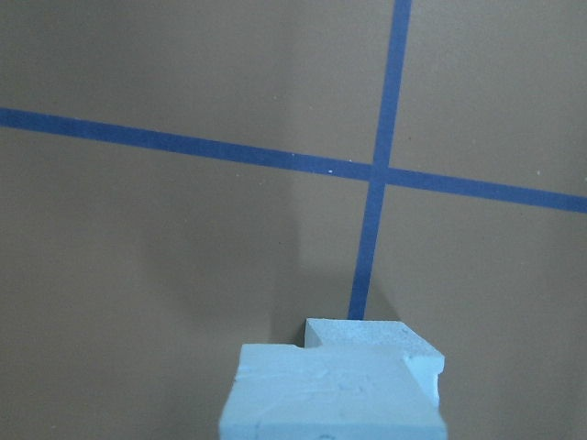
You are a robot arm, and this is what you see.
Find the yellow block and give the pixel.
yellow block not found
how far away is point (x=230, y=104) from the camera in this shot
about 239 millimetres
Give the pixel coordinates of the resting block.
(x=372, y=332)
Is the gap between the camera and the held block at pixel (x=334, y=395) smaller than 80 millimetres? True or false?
false
